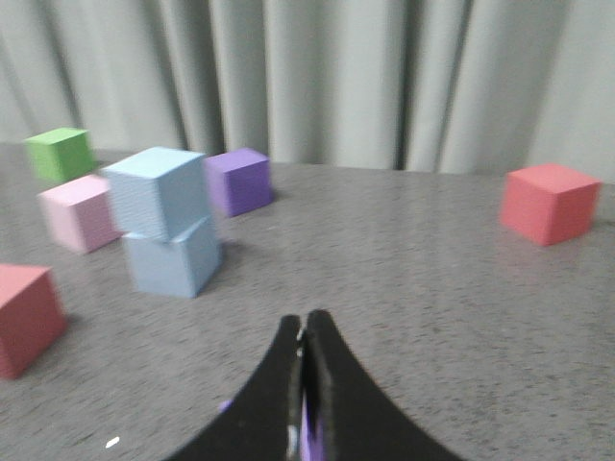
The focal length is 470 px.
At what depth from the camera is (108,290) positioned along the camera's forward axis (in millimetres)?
454

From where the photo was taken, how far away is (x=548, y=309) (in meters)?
0.40

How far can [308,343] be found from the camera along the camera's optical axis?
0.10 metres

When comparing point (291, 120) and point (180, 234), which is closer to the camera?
point (180, 234)

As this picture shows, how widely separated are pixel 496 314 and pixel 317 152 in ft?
1.37

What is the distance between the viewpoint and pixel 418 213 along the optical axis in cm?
55.5

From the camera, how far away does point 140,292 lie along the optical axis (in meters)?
0.45

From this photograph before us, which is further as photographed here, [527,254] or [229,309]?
[527,254]

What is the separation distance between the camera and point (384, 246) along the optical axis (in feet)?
1.62

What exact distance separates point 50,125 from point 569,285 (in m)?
0.84

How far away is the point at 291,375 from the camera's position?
3.35 inches

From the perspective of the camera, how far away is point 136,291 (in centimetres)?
45.0

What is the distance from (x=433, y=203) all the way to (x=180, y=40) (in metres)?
0.44

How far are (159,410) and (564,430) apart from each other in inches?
10.33

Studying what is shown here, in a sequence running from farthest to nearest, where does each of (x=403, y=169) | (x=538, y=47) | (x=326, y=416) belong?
(x=403, y=169), (x=538, y=47), (x=326, y=416)

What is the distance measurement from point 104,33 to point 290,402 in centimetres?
78.3

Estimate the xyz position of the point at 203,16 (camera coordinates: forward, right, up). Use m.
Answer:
(0.708, -0.150, 0.301)

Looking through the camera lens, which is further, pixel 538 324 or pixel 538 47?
pixel 538 47

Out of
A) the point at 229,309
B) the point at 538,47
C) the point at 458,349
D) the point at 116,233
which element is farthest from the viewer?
the point at 538,47

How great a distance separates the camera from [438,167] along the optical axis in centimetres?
66.8

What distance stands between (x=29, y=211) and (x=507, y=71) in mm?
632

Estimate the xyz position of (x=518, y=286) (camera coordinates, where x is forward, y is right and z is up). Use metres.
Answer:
(0.425, 0.191, -0.060)

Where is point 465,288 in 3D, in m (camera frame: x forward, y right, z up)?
(0.426, 0.144, -0.062)
